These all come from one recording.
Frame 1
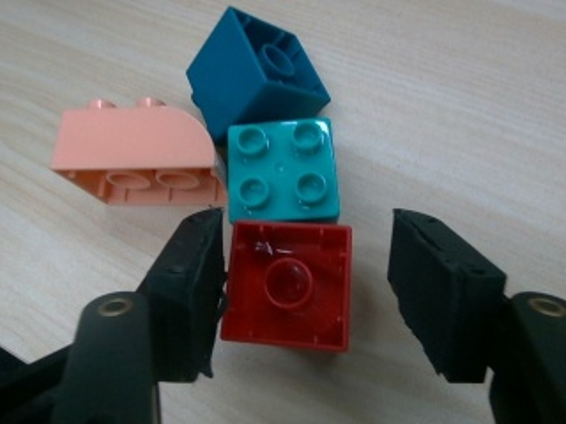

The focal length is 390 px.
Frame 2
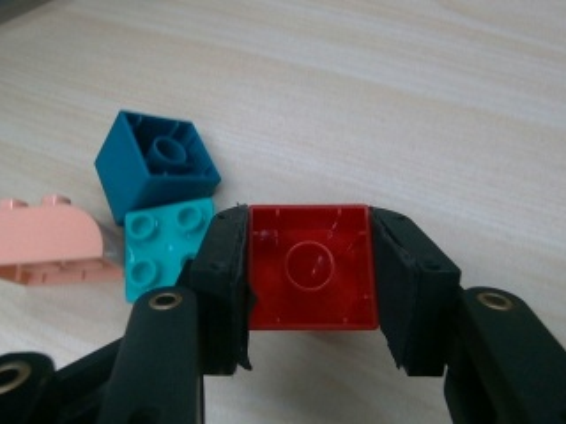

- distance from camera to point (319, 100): 17 centimeters
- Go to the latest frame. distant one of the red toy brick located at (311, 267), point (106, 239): point (106, 239)
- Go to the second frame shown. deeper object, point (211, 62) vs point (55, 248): point (211, 62)
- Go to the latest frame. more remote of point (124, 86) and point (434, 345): point (124, 86)
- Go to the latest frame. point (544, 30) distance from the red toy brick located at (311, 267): 16 centimeters
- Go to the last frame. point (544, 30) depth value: 17 centimeters
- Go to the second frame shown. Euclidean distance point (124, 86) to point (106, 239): 9 centimeters
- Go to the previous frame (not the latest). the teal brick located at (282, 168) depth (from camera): 11 centimeters
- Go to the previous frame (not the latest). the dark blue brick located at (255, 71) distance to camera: 11 centimeters
